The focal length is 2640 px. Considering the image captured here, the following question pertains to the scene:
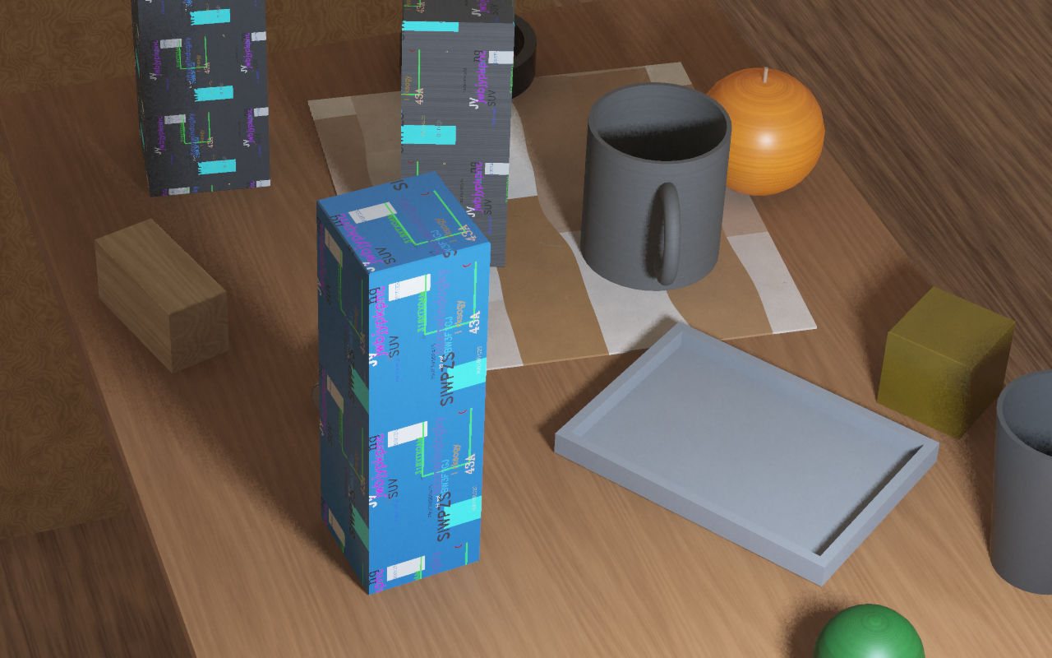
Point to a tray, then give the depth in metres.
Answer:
(748, 451), 1.496 metres

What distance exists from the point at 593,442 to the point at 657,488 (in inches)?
2.30

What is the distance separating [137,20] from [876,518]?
53.9 centimetres

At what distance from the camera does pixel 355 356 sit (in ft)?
4.325

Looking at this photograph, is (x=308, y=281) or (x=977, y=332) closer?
(x=977, y=332)

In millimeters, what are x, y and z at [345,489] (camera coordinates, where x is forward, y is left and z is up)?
(1392, 95, -85)

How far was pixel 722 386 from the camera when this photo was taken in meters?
1.541

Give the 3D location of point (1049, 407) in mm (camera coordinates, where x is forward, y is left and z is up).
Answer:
(1417, -281, -42)

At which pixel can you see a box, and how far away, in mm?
[460, 104], 1549 mm

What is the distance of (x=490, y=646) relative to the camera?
1.376 metres

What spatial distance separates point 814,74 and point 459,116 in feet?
5.149

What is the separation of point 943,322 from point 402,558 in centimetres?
35.0

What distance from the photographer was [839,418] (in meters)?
1.520

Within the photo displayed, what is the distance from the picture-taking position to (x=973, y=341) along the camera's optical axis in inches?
59.15

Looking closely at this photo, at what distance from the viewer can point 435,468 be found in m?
1.367

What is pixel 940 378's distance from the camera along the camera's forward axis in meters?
1.502

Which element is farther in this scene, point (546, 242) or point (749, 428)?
point (546, 242)

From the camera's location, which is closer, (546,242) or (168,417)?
(168,417)

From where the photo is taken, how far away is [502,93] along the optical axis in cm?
154.4
